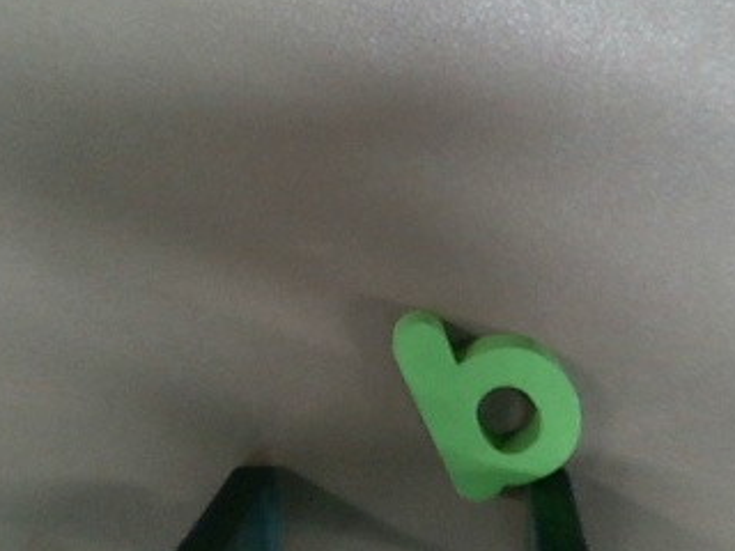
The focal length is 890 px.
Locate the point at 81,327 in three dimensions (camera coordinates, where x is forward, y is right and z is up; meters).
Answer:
(0.157, -0.048, -0.008)

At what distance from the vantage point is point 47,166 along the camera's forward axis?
5.93 inches

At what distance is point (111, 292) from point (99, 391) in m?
0.018

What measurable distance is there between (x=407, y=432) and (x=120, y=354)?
0.051m

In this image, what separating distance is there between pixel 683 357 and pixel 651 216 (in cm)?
2.5

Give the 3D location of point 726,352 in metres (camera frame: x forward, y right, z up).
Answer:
(0.149, 0.062, -0.013)

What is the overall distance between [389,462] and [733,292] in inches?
2.60

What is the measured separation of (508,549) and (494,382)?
3.4 cm

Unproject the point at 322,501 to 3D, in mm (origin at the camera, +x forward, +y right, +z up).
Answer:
(161, -7, -39)

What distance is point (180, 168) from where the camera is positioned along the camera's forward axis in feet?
0.489

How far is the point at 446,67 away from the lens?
14.2 cm

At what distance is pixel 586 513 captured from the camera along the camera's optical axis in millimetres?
158

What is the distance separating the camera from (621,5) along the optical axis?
13.7 cm

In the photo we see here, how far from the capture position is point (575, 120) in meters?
0.142

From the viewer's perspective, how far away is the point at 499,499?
159 millimetres

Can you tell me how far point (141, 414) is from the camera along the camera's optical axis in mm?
159

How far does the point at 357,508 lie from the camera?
161mm

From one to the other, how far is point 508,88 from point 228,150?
0.154 feet
